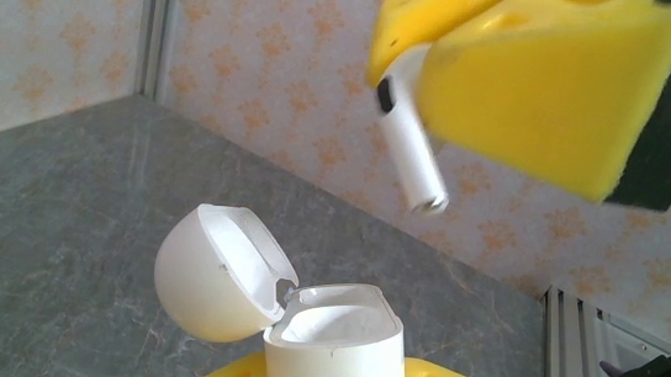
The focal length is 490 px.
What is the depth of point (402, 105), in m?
0.081
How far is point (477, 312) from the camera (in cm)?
60.4
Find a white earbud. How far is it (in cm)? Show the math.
Pixel: (412, 149)
Edges: (399, 58), (421, 213)
Apparent size = √((421 - 399)² + (213 - 58)²) = 157 px
True size ≈ 2.8 cm
Distance from the camera = focal length × true size / apparent size = 490 × 2.8 / 157 = 8.7 cm
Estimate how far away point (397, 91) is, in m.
0.082
